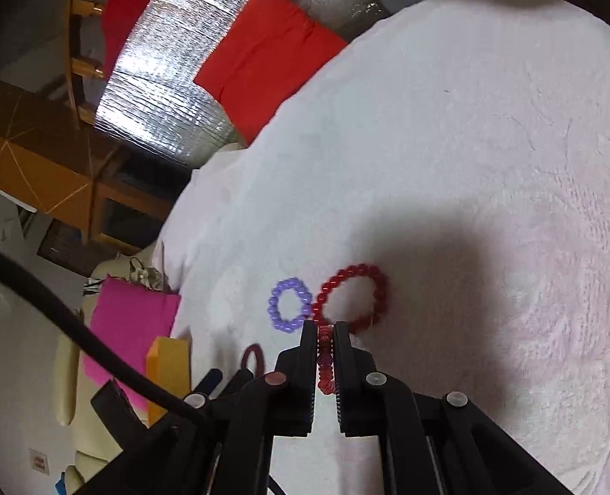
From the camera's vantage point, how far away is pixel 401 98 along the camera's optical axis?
22.6 cm

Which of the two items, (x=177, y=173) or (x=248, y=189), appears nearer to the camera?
(x=248, y=189)

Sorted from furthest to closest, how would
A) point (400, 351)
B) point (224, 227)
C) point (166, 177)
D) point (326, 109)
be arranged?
point (166, 177) → point (224, 227) → point (326, 109) → point (400, 351)

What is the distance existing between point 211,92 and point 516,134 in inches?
34.16

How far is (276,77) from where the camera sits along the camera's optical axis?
58.1 centimetres

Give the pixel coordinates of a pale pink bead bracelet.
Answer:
(324, 357)

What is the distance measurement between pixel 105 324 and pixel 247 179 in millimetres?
645

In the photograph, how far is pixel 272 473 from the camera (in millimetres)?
177

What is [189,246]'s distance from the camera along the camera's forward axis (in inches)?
26.17

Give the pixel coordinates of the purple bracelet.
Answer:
(292,284)

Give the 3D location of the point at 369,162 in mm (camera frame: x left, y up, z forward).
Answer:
(-59, 79, 228)

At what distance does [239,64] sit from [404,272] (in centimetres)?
76.2

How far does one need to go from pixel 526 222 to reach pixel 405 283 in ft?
0.289

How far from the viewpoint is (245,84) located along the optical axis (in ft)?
2.065

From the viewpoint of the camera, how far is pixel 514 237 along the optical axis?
0.113 meters

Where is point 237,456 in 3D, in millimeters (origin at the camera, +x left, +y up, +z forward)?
(16, -47, 44)

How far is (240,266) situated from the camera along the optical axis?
36.0 centimetres

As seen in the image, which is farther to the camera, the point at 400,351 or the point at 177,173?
the point at 177,173

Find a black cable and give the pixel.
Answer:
(62, 312)

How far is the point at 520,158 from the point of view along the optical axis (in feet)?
0.389
